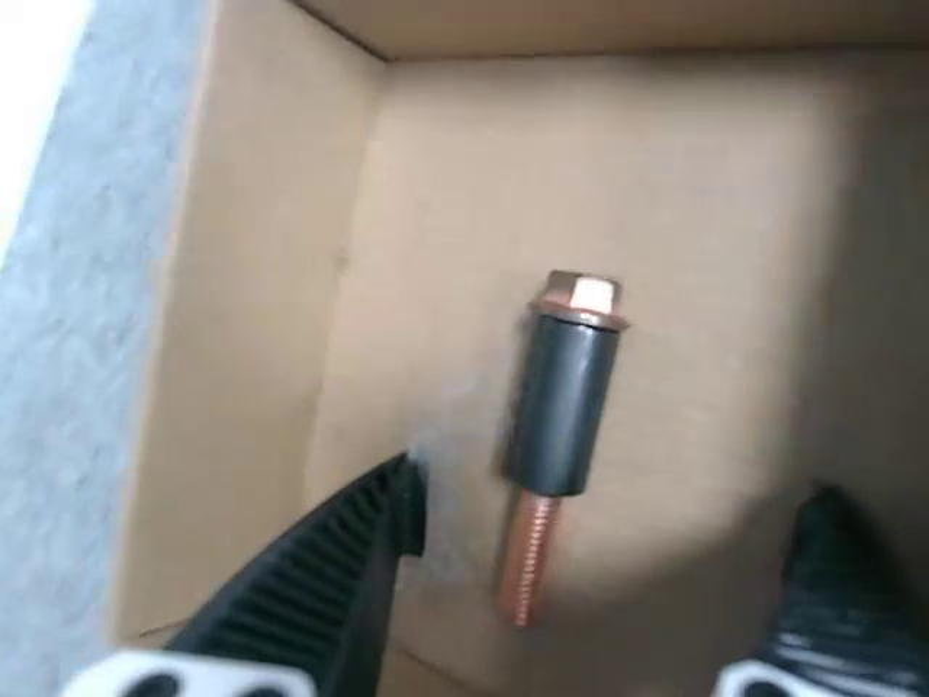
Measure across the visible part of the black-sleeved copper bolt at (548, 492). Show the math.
Real span: about 7.6 cm
Edges: (526, 624), (587, 276)
Apparent span = sqrt((587 - 526)^2 + (624 - 276)^2) = 353 px
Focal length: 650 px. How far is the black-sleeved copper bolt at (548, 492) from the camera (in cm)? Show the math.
Distance from the camera = focal length * real span / apparent span = 650 * 7.6 / 353 = 14.0 cm
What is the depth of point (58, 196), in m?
0.274
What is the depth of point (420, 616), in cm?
16.4
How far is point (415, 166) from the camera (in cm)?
17.3
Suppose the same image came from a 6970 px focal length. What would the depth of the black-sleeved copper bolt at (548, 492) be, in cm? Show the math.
Distance from the camera = focal length * real span / apparent span = 6970 * 7.6 / 353 = 150.1 cm
